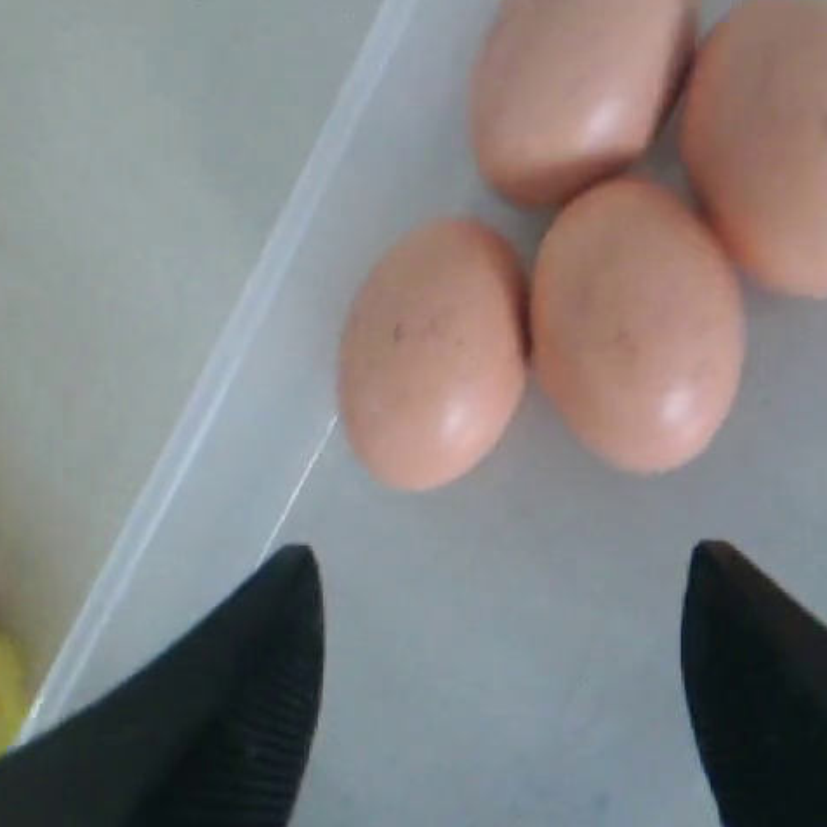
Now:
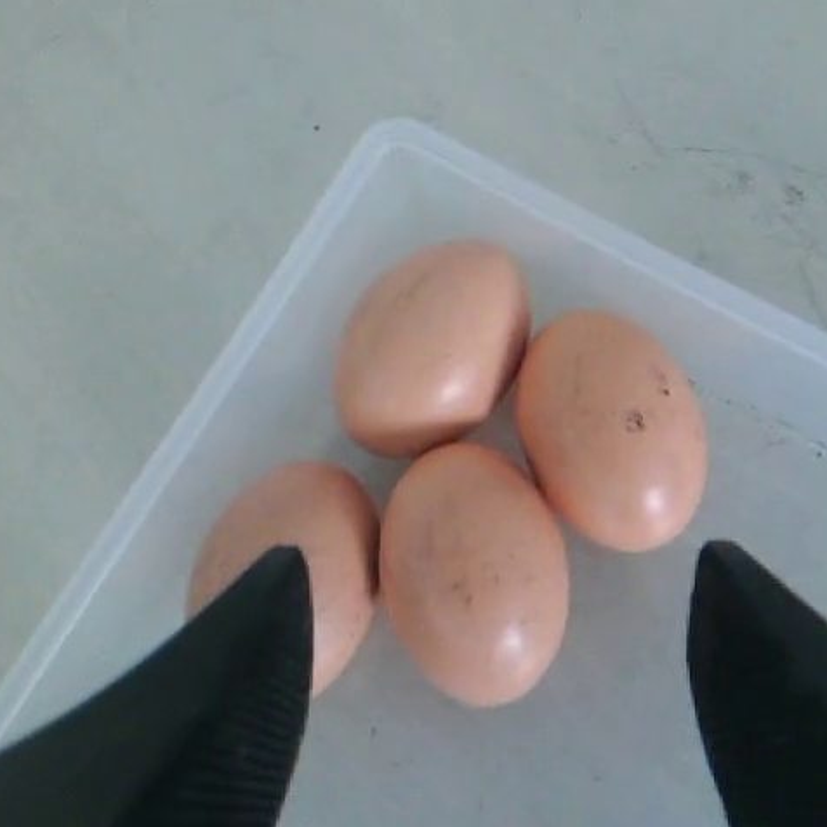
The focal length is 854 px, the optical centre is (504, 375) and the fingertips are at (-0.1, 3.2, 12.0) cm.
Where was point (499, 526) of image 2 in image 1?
[661, 274]
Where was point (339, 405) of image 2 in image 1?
[477, 148]
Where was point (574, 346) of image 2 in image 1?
[755, 40]
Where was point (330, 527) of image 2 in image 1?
[477, 288]
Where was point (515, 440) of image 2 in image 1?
[681, 168]
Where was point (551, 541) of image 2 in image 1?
[724, 284]
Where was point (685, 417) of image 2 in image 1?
out of view
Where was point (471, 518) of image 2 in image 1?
[629, 268]
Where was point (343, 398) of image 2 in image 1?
[480, 140]
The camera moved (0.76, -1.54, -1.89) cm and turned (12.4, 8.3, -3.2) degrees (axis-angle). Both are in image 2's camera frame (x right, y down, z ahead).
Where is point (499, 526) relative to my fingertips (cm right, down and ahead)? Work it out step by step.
Same point in image 1: (661, 274)
Lens distortion: small
Corrected for the turn = (661, 274) rotated by (-12.4, -8.3, 3.2) degrees = (535, 465)
Parallax in y = 465 − 526 = -61 px
Pixels from centre = 465 − 375 = 90 px
Depth = (focal length × move down − pixels from centre × move ahead) / parallax = (854 × (-1.54) − 90 × (-1.89)) / (-61) = (-1315.16 − (-170.1)) / (-61) = -1145.06 / (-61) = 18.8 cm
Right of the camera = (x − centre x) × depth / focal length = (499 − 504) × 18.8 / 854 = -0.1 cm
Down from the camera = (y − centre y) × depth / focal length = (526 − 375) × 18.8 / 854 = 3.3 cm
From the fingertips = (right, down, depth) − fingertips = (-0.1, 3.3, 18.8) − (-0.1, 3.2, 12.0) = (0.0, 0.1, 6.8) cm
Would closing now pinch that exact spot? no
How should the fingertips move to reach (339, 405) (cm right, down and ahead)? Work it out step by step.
Same point in image 1: (477, 148)
Lens distortion: small
Corrected for the turn = (477, 148) rotated by (-12.4, -8.3, 3.2) degrees = (362, 332)
Parallax in y = 332 − 405 = -73 px
Pixels from centre = 332 − 375 = -43 px
Depth = (focal length × move down − pixels from centre × move ahead) / parallax = (854 × (-1.54) − (-43) × (-1.89)) / (-73) = (-1315.16 − 81.27) / (-73) = -1396.43 / (-73) = 19.1 cm
Right of the camera = (x − centre x) × depth / focal length = (339 − 504) × 19.1 / 854 = -3.7 cm
Down from the camera = (y − centre y) × depth / focal length = (405 − 375) × 19.1 / 854 = 0.7 cm
From the fingertips = (right, down, depth) − fingertips = (-3.7, 0.7, 19.1) − (-0.1, 3.2, 12.0) = (-3.6, -2.5, 7.1) cm
Would closing now pinch that exact spot? no
